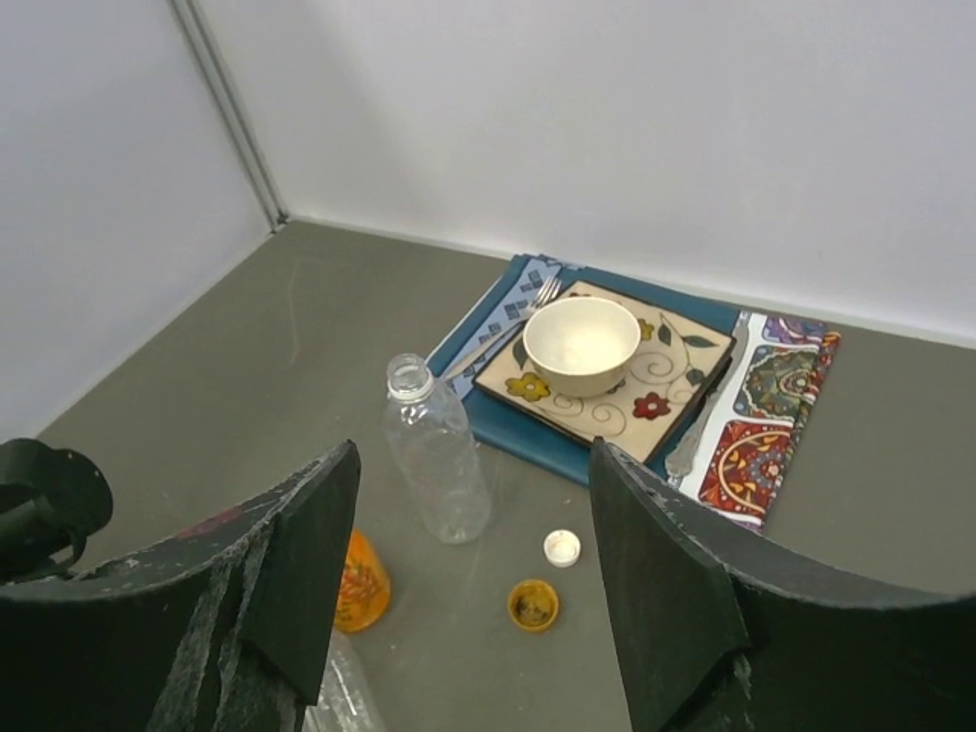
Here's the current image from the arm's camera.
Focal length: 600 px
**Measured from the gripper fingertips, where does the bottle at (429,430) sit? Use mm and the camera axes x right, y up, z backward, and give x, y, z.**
(-38, -23, -281)

